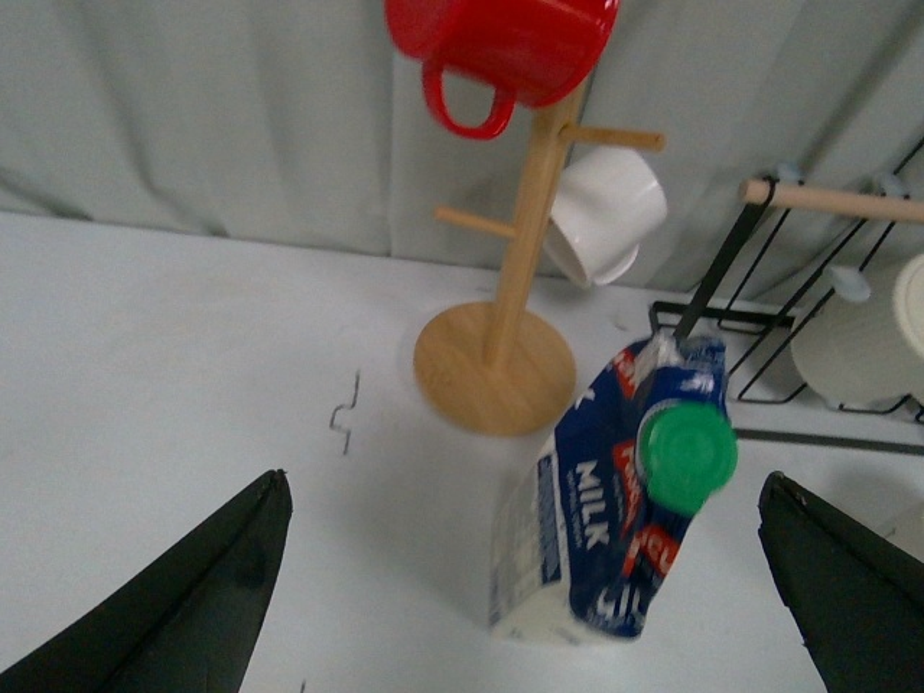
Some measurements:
1. Along the approach direction, how far is the cup seen at (611, 202) past the fingertips?
0.259 meters
2. How far do I shift left or right to line up with the cup seen at (611, 202)?
Right: 0.079 meters
